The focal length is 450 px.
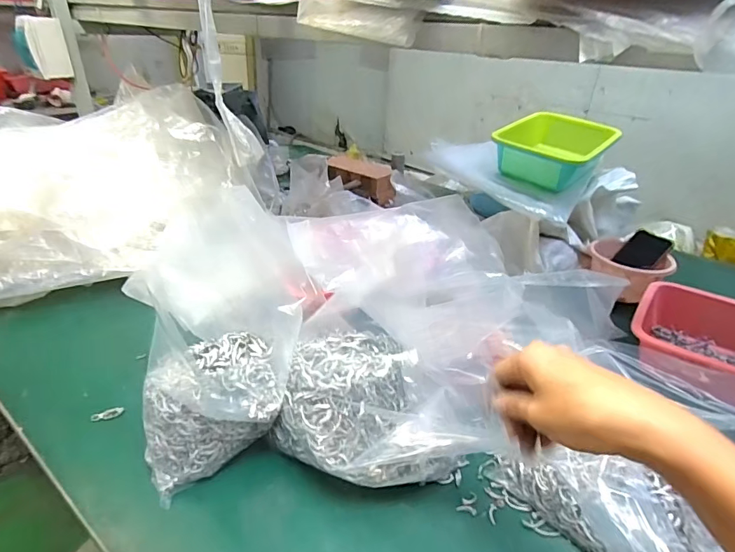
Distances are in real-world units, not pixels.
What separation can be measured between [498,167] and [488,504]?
68.5cm

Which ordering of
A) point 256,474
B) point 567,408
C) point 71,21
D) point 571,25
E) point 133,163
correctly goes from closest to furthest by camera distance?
point 567,408 < point 571,25 < point 256,474 < point 133,163 < point 71,21

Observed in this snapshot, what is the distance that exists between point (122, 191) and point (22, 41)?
1.832 feet

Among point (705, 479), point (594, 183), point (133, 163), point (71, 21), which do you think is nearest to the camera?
point (705, 479)

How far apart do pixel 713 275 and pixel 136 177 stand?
1.291 metres

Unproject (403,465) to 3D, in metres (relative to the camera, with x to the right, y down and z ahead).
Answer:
(0.037, 0.195, 0.461)

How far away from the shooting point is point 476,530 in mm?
455

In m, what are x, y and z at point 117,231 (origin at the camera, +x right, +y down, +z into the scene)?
(-0.431, -0.078, 0.773)

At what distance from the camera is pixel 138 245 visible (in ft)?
2.611

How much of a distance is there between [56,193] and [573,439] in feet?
2.695

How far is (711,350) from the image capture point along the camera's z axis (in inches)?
29.81

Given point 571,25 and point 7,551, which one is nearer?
point 571,25

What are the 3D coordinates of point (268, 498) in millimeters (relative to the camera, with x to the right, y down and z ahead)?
(-106, 240, 481)

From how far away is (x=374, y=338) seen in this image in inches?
19.82

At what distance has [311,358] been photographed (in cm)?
48.6

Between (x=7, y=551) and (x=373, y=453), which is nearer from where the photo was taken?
(x=373, y=453)

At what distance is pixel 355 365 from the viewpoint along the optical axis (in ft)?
1.536

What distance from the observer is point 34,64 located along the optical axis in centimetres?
103.5

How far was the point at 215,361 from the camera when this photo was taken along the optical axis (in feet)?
1.547

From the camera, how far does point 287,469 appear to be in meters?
0.507

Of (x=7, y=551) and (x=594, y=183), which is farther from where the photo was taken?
(x=7, y=551)

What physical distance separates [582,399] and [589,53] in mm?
358

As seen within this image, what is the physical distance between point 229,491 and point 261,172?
0.726 m
